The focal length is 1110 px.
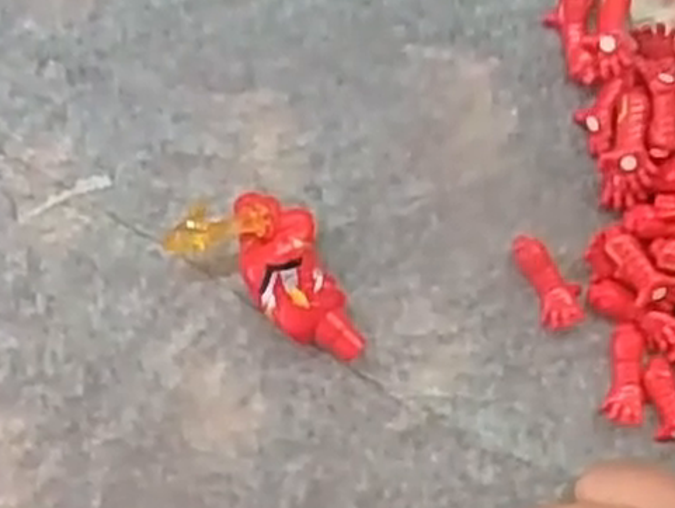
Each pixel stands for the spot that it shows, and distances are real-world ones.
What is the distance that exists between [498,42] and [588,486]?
103mm

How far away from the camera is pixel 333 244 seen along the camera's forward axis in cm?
25.6

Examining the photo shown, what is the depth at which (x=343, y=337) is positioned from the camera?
245 mm

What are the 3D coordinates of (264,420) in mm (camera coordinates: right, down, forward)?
(-17, 38, 256)

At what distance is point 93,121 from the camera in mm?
258

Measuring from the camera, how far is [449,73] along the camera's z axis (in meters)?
0.257

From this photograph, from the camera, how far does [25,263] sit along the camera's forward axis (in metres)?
0.258

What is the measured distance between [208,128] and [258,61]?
19 millimetres

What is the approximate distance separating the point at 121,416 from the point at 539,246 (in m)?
0.103

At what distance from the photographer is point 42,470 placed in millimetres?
256

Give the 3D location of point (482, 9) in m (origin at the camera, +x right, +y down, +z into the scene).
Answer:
(0.033, -0.056, 0.257)

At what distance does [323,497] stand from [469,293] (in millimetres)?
58

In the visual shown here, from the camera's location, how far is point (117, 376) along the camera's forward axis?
0.256m

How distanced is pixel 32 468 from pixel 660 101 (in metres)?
0.163

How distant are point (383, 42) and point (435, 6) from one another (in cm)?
1.5

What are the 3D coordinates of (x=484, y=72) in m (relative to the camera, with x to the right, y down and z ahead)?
(0.034, -0.042, 0.256)

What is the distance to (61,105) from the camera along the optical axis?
10.17 inches

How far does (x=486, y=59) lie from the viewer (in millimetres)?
256
